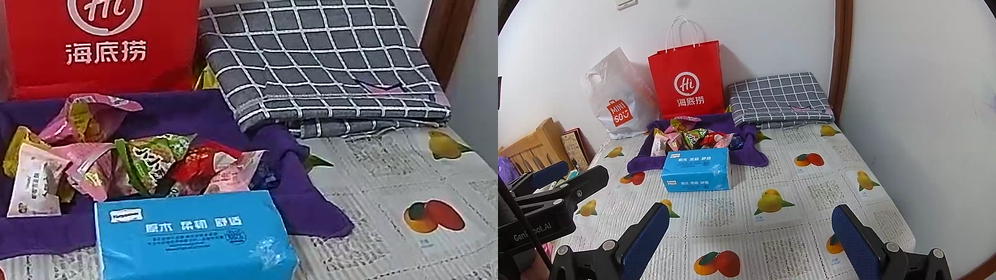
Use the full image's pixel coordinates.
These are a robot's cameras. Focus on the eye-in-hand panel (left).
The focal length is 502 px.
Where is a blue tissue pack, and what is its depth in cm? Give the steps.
Pixel: (194, 253)
Edge pixels: (101, 265), (293, 246)
Apparent size = sqrt((293 - 101)**2 + (265 - 246)**2) = 193 px
Physical size ~ 15.2 cm
Depth = focal length * physical size / apparent size = 502 * 15.2 / 193 = 39.5 cm
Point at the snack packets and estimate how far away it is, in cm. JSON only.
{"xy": [131, 161], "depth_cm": 45.3}
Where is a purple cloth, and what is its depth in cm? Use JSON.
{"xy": [0, 233], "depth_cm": 41.1}
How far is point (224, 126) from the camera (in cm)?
60.5
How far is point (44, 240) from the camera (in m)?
0.43
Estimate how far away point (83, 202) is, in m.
0.49
